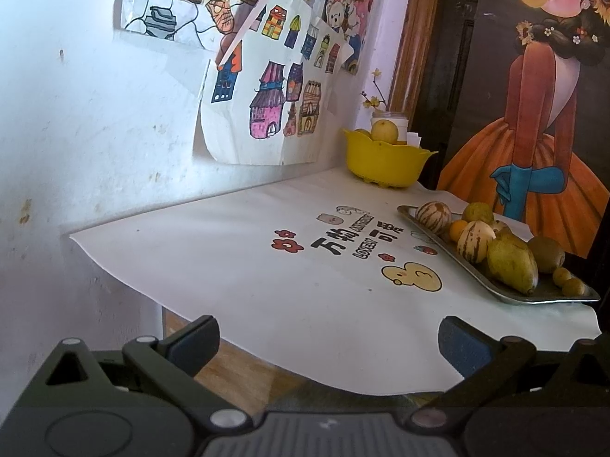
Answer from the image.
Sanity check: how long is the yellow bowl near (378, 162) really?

16.6 centimetres

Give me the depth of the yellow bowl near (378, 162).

69.2 centimetres

